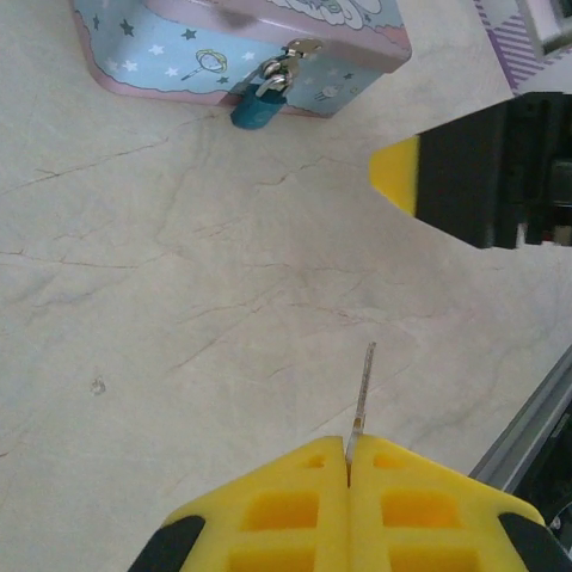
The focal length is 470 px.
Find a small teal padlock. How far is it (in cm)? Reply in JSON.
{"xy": [263, 100], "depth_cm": 26.1}
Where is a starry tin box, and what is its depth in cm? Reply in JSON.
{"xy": [173, 49], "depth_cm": 21.2}
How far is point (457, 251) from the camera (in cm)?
40.8
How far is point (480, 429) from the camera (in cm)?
35.8
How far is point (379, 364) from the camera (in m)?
0.303
